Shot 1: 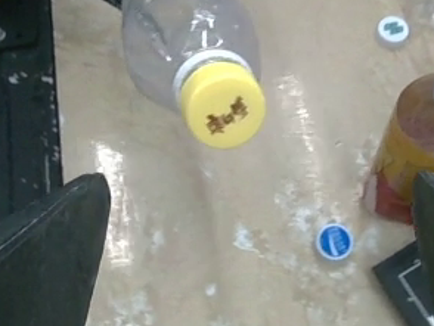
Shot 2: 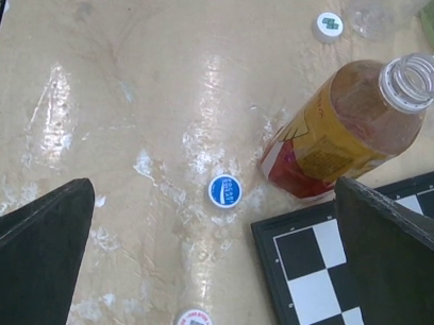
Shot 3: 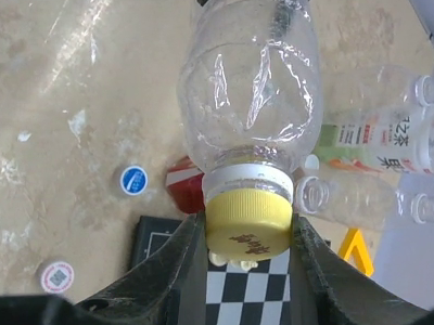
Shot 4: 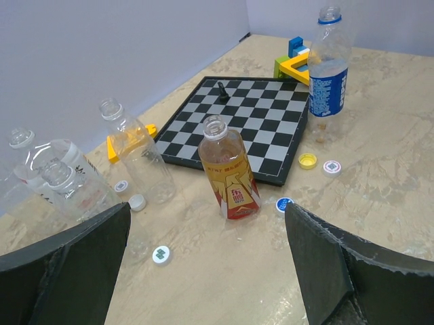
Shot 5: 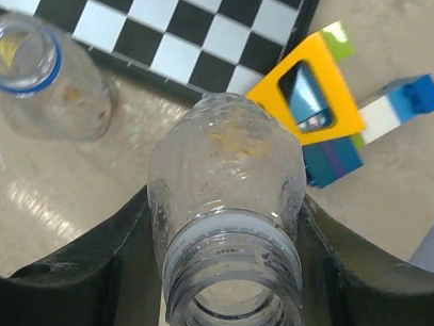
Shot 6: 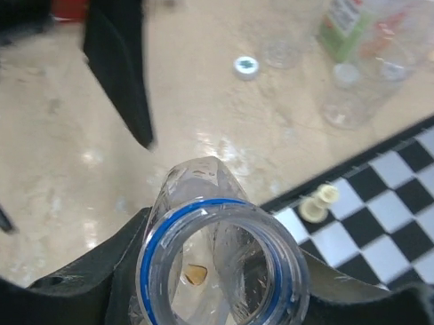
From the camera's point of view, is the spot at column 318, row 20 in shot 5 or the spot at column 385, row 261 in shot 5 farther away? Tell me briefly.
Looks like the spot at column 318, row 20 in shot 5.
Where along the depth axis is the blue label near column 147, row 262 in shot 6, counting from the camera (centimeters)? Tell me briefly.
Somewhere near 7.8 centimeters.
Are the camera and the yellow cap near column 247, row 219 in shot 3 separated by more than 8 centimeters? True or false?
true
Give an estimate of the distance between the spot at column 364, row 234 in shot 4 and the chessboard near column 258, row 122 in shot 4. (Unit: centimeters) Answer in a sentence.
The distance is about 29.3 centimeters.
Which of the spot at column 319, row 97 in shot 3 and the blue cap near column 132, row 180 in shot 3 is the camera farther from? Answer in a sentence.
The more distant is the blue cap near column 132, row 180 in shot 3.
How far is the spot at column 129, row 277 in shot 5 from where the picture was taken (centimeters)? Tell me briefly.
Approximately 9.1 centimeters.
